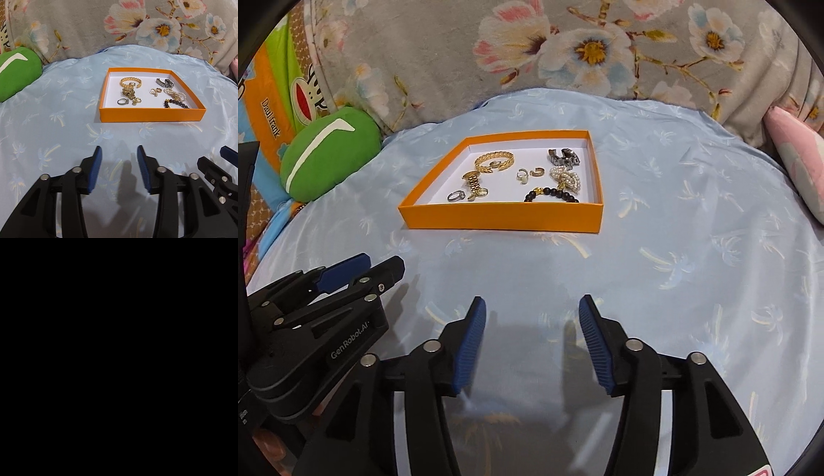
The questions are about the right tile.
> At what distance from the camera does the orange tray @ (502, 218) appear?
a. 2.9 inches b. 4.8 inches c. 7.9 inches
c
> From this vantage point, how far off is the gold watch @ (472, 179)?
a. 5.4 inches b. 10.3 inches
b
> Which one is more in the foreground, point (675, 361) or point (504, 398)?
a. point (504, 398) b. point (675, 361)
b
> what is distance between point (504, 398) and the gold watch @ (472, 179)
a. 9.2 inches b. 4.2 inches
a
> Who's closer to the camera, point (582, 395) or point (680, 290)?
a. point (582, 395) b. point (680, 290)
a
